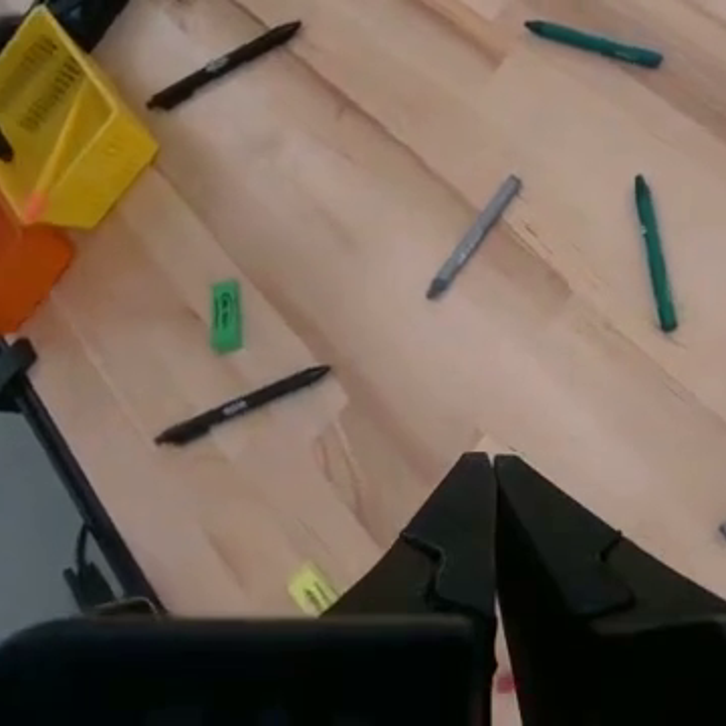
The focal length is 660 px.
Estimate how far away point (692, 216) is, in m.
0.347
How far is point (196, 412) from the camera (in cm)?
45.5
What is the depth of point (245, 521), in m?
0.425
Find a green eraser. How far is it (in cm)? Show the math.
Location: (226, 293)
Endpoints: (226, 281), (226, 351)
Size in pixels = 351 - 281 = 70 px
True size ≈ 5.0 cm
Depth = focal length * true size / size in pixels = 660 * 5.0 / 70 = 47.1 cm
